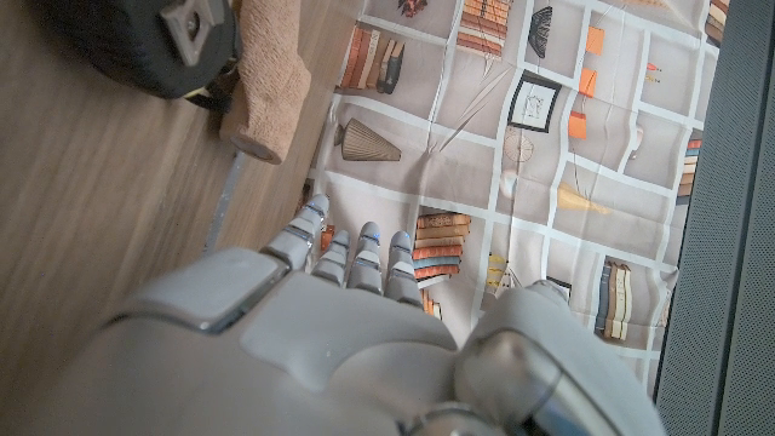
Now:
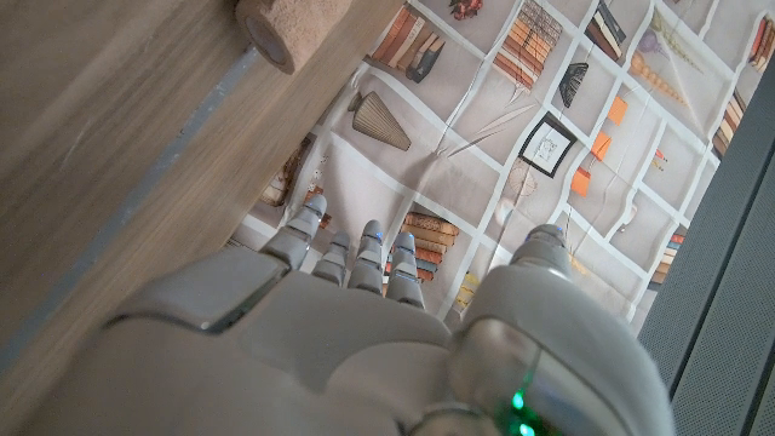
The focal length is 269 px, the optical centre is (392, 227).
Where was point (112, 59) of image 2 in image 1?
[143, 229]
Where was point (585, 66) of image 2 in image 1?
[549, 9]
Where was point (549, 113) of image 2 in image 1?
[525, 71]
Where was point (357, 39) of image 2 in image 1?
[324, 77]
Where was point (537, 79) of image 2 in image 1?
[504, 42]
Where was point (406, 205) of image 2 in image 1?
[414, 211]
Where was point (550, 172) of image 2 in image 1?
[543, 127]
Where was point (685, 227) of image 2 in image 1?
[700, 129]
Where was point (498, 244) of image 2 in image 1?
[512, 216]
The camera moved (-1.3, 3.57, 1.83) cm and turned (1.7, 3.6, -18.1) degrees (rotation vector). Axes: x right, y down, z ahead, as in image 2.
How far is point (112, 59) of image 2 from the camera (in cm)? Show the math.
Match in image 1: (143, 229)
Lens distortion: small, but non-square pixels can throw off triangulation
Estimated depth ≈ 13.7 cm
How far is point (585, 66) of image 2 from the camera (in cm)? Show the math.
Match in image 1: (549, 9)
Lens distortion: small, but non-square pixels can throw off triangulation
Estimated depth ≈ 61.5 cm
